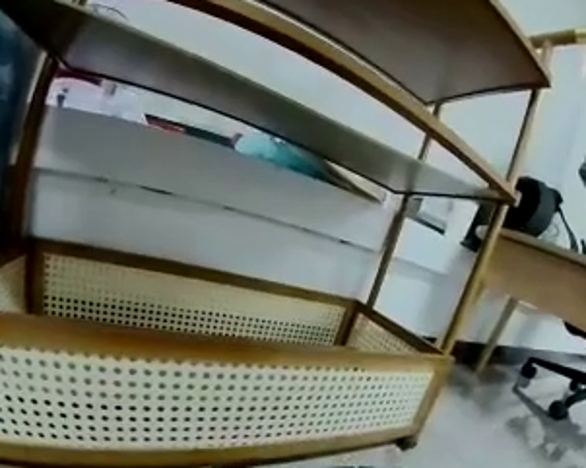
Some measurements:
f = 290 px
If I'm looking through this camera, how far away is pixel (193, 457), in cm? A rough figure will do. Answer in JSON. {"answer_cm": 25}
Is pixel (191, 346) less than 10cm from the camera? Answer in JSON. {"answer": false}
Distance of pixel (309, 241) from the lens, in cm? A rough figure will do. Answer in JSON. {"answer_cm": 59}
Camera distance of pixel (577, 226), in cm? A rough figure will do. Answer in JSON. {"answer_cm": 138}
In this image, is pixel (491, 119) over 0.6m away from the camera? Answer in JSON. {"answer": true}
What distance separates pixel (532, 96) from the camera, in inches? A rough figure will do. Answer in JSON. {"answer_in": 16}
